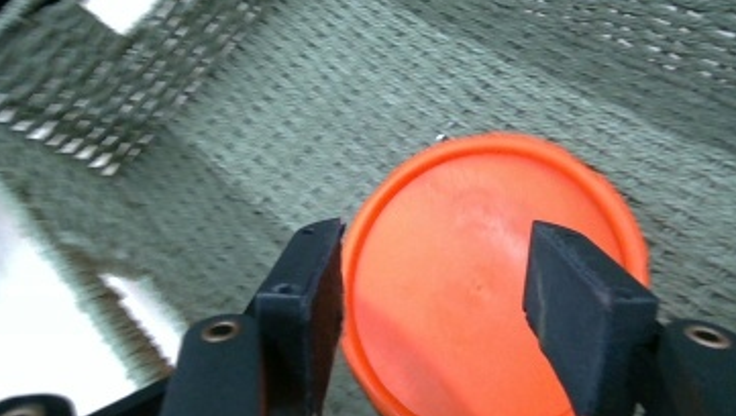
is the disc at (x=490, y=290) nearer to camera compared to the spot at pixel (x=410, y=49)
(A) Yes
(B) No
(A) Yes
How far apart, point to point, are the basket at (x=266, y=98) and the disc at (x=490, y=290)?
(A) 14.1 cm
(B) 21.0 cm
(B) 21.0 cm
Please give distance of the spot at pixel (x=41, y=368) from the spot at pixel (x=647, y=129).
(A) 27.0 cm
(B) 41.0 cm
(B) 41.0 cm
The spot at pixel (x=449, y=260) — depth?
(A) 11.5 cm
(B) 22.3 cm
(B) 22.3 cm
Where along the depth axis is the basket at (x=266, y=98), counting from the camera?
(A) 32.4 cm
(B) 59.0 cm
(A) 32.4 cm
